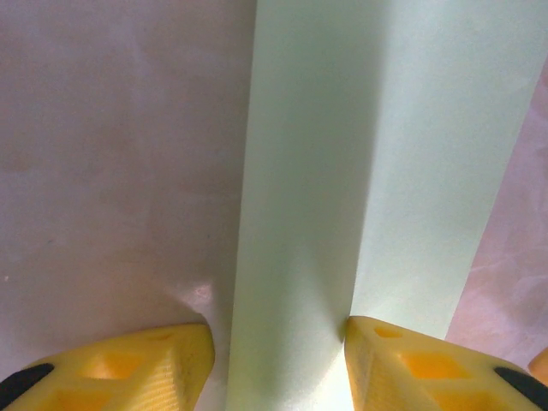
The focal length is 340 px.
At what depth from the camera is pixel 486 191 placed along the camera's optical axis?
9.0 cm

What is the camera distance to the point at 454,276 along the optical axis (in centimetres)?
10.0

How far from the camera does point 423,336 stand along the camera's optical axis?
0.076m

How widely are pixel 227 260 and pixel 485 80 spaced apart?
71 millimetres

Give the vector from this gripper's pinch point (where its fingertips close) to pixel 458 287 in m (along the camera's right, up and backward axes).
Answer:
(0.058, 0.010, -0.010)

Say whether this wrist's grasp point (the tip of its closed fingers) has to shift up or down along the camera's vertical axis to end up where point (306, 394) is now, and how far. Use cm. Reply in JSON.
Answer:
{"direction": "down", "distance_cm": 1.7}

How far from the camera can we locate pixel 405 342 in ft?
0.239

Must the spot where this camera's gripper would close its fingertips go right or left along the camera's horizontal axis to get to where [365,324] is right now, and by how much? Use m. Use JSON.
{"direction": "right", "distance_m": 0.023}

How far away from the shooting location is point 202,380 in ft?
0.266

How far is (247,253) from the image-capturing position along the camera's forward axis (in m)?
0.074

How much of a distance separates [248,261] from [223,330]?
0.019m

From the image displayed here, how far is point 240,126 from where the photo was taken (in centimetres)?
6.2

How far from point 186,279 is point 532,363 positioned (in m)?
0.163

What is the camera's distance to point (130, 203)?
0.061m

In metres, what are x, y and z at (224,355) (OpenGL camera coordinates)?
(-0.011, -0.036, -0.081)

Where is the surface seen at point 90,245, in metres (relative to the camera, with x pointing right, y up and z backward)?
(-0.033, -0.007, -0.062)

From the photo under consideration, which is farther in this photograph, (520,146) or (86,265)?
(520,146)

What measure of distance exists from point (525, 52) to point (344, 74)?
1.82 inches

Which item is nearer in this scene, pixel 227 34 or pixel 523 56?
pixel 227 34

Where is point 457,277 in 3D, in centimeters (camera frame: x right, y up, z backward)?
(5.7, -2.1, -10.1)

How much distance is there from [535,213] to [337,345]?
0.244ft

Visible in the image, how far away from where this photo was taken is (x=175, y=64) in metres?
0.055

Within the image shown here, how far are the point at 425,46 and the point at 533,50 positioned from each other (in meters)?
0.030

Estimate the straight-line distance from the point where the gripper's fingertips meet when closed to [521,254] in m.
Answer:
0.087

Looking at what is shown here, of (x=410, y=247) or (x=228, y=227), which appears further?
(x=410, y=247)

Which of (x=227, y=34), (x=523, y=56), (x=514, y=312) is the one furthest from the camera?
(x=514, y=312)

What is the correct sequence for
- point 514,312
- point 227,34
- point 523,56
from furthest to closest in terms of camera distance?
point 514,312, point 523,56, point 227,34
